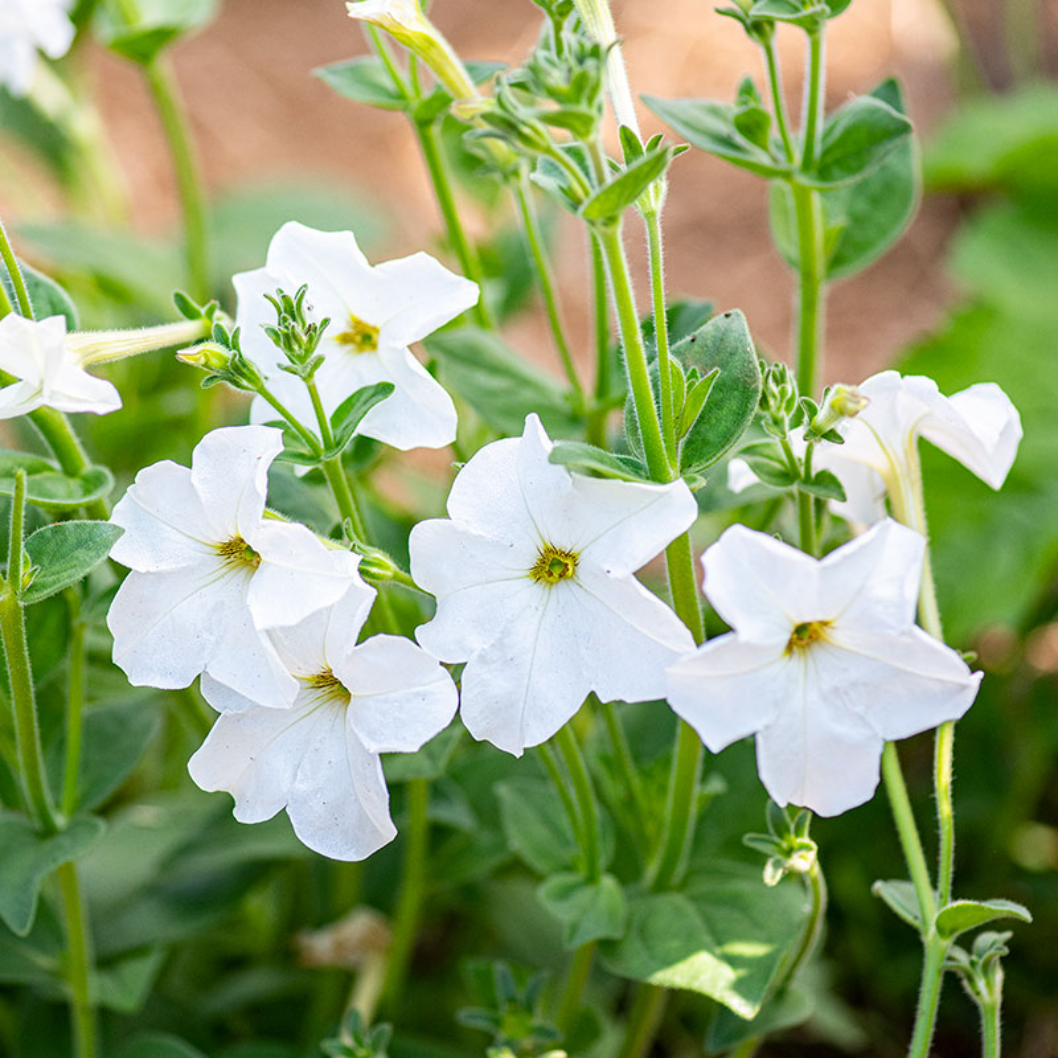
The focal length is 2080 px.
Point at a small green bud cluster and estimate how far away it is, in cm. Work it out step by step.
Pixel: (296, 333)
Edge pixels: (283, 291), (308, 381)
Size in pixels = √((308 − 283)² + (381 − 291)²) = 93 px
Actual size ≈ 1.6 cm
Distance from the camera = focal length × actual size ÷ size in pixels = 2080 × 1.6 ÷ 93 = 35.8 cm
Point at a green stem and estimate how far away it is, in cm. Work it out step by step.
Pixel: (661, 333)
Edge pixels: (651, 212), (672, 466)
Size in pixels = √((672 − 651)² + (466 − 212)²) = 255 px
Actual size ≈ 4.4 cm
Distance from the camera = focal length × actual size ÷ size in pixels = 2080 × 4.4 ÷ 255 = 35.9 cm
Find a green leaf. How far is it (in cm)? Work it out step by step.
Pixel: (713, 936)
Edge pixels: (605, 955), (803, 921)
Size in pixels = √((803 − 605)² + (955 − 921)²) = 201 px
Actual size ≈ 4.0 cm
Distance from the camera = focal length × actual size ÷ size in pixels = 2080 × 4.0 ÷ 201 = 41.4 cm
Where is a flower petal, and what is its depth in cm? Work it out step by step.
Pixel: (729, 689)
Edge pixels: (672, 706), (790, 668)
Size in pixels = √((790 − 672)² + (706 − 668)²) = 124 px
Actual size ≈ 2.0 cm
Distance from the camera = focal length × actual size ÷ size in pixels = 2080 × 2.0 ÷ 124 = 33.5 cm
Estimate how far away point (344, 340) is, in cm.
40.4
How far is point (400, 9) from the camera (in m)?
0.385
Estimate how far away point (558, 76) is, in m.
0.343
